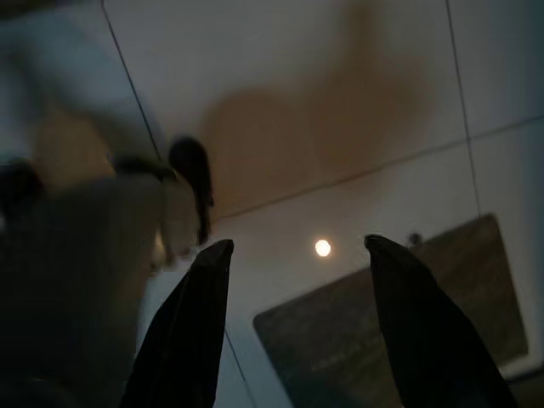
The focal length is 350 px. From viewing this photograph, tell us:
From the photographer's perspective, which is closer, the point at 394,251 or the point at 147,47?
the point at 394,251

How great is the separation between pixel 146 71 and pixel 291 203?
32.2 centimetres

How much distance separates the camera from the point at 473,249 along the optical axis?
68.7 cm

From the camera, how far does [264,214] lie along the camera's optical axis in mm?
622

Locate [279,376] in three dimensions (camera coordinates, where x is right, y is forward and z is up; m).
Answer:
(0.015, 0.681, -0.362)

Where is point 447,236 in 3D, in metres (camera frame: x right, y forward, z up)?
(0.344, 0.675, -0.084)

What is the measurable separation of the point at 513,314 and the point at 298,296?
468mm

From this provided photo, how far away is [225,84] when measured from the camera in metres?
0.569

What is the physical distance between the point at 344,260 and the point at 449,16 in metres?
0.474

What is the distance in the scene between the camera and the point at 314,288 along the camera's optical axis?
661 mm

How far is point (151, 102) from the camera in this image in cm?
55.3

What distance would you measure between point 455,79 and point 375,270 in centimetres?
66.0

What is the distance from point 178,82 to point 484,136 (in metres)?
0.572

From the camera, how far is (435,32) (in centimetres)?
61.7

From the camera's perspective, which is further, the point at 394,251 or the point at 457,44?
the point at 457,44

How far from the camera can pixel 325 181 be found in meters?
0.629

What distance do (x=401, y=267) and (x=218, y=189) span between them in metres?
0.525

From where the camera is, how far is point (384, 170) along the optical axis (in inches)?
25.22

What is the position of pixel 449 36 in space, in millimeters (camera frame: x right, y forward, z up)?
(319, 624, 280)

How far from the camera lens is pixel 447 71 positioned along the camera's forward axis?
2.079 ft
